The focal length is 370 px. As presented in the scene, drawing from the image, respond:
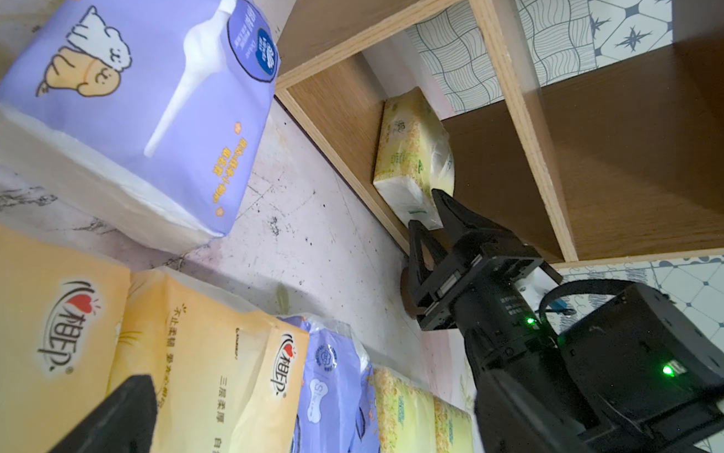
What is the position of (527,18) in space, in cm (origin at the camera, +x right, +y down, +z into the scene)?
(29.0, -34.8, 66.6)

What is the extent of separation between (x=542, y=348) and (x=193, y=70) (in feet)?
0.903

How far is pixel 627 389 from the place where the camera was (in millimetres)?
239

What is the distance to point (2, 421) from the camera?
10.1 centimetres

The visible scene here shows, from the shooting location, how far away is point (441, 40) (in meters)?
0.701

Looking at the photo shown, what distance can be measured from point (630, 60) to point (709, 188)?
0.639 feet

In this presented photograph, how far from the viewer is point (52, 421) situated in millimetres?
111

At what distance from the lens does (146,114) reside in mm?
135

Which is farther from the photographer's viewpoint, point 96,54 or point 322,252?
point 322,252

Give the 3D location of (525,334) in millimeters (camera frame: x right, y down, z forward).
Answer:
(113, 70, 289)

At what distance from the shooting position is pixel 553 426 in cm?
8.3

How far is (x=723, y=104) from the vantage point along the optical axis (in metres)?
0.386

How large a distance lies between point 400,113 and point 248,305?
28.2cm

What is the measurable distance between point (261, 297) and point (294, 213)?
0.234ft

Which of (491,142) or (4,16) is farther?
(491,142)

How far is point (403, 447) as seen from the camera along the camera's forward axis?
0.289 metres

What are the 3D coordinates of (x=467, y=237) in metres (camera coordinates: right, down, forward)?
(0.084, 0.007, 0.318)

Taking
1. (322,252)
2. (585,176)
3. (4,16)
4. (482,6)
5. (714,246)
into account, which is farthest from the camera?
(585,176)

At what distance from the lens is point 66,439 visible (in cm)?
6.9

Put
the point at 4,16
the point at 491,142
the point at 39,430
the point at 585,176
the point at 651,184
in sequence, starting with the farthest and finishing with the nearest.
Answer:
the point at 491,142, the point at 585,176, the point at 651,184, the point at 4,16, the point at 39,430

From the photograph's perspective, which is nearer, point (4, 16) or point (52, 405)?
point (52, 405)

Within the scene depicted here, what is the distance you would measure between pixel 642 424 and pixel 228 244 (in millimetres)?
264

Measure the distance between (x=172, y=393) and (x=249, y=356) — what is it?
1.57 inches
